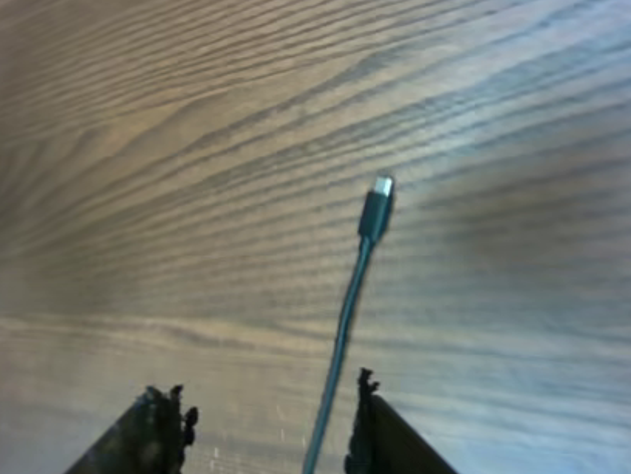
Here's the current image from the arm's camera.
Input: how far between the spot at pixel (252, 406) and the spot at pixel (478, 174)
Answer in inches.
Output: approximately 7 inches
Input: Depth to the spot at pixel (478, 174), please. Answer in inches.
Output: approximately 8 inches
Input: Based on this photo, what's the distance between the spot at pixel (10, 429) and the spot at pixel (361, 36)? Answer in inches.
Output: approximately 16 inches
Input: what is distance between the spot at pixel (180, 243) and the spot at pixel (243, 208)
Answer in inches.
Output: approximately 2 inches
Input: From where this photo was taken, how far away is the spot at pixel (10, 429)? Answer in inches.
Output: approximately 16 inches
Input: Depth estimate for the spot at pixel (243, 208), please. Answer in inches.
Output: approximately 10 inches
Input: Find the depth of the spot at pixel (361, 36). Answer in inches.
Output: approximately 9 inches
